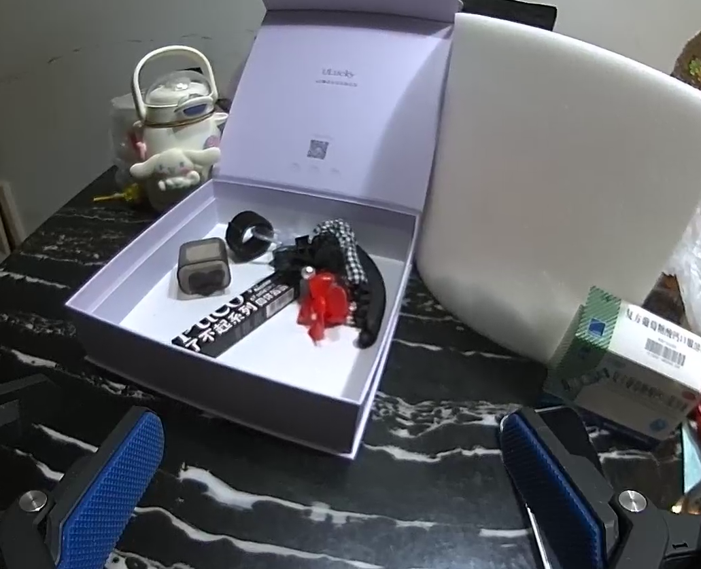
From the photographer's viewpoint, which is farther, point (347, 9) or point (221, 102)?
point (221, 102)

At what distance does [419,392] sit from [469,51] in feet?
0.88

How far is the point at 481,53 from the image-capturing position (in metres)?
0.27

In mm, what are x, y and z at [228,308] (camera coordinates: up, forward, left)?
(-19, 317, 95)

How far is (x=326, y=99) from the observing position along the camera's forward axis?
40.1 centimetres

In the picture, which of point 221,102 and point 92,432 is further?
point 221,102

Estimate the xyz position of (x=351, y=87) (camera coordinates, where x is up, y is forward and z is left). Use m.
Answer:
(0.203, 0.397, -0.003)

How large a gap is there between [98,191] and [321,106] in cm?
35.5

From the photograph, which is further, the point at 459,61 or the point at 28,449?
the point at 459,61

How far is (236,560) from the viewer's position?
0.19m

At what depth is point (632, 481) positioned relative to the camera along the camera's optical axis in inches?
9.15

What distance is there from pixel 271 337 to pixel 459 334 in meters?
0.16

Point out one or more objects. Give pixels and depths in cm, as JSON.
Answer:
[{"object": "medicine carton", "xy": [641, 368], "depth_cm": 23.2}]

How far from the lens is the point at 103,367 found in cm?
28.2

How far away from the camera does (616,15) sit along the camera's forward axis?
463 mm

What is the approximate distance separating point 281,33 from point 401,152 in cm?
20.8

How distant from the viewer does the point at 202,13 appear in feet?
1.76

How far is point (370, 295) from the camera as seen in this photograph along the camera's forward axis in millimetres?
348
